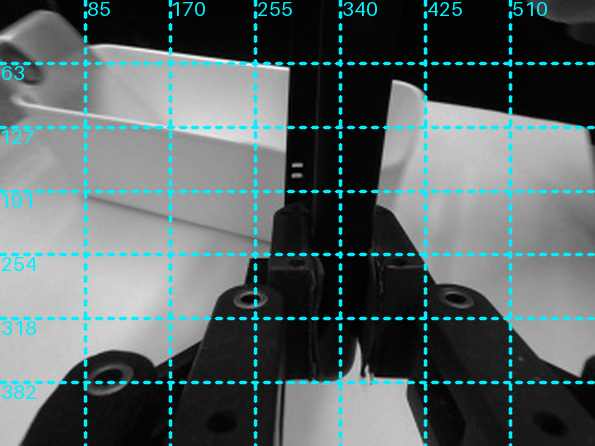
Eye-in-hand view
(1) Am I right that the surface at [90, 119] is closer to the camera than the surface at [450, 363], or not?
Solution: No
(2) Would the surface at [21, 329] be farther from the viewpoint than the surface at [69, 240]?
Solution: No
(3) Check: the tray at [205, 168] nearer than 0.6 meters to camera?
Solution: Yes
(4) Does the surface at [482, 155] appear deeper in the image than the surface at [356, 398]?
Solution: Yes
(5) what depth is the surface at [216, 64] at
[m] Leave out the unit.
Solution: 0.308
